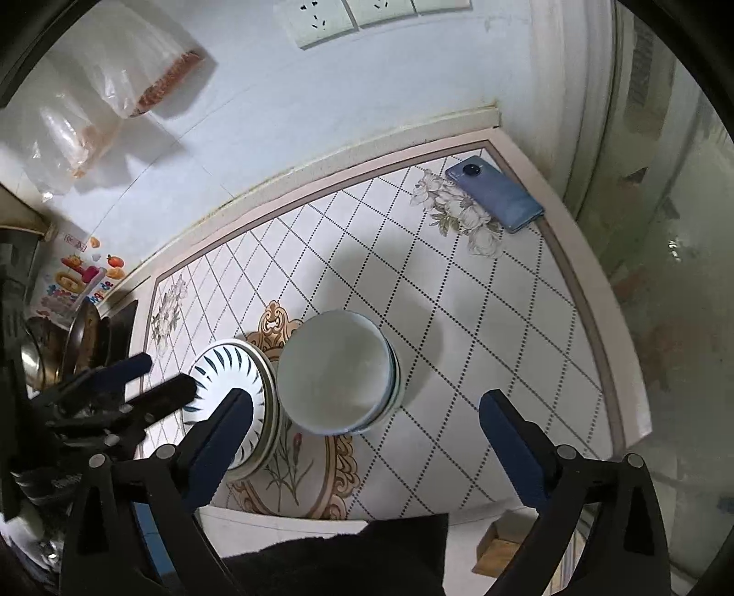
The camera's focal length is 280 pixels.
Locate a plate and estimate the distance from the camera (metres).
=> <229, 380>, 0.37 meters
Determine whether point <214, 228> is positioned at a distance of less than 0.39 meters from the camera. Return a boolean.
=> False
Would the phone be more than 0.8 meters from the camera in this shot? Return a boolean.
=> False
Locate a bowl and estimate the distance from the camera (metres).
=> <337, 372>, 0.29 meters
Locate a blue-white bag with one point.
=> There isn't a blue-white bag in this view.
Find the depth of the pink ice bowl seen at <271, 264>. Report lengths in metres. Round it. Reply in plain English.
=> I can't answer that: there isn't a pink ice bowl in the photo.
